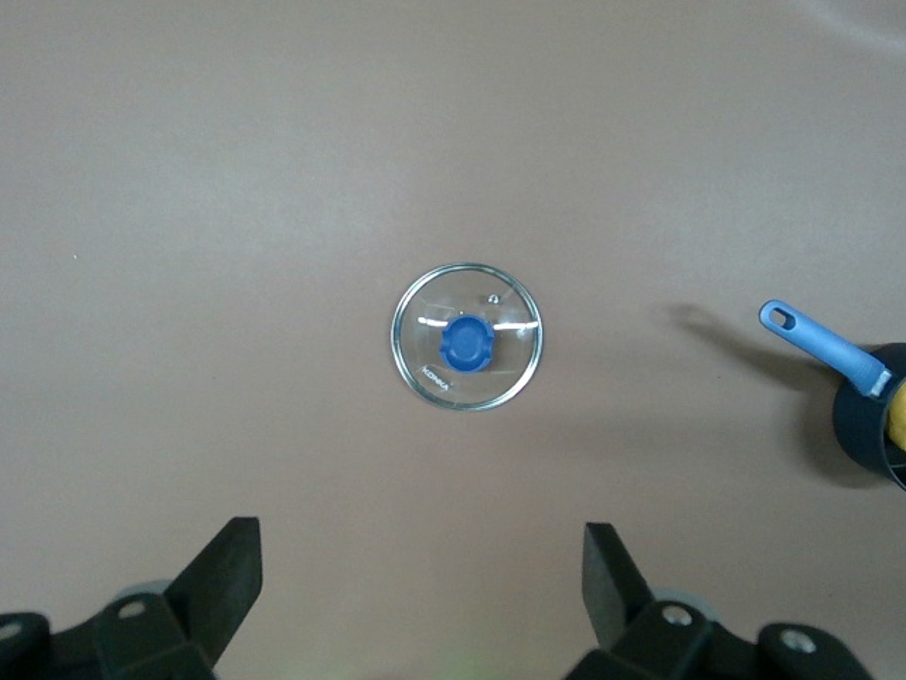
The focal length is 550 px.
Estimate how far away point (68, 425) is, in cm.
65.1
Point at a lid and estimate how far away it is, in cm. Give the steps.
Location: (470, 337)
Edge pixels: (391, 337), (541, 337)
Span in pixels = 541 - 391 = 150 px
Actual span ≈ 17.3 cm
Distance = focal length * actual span / span in pixels = 550 * 17.3 / 150 = 63.4 cm
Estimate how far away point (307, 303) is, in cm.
63.3
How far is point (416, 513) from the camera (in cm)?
66.5
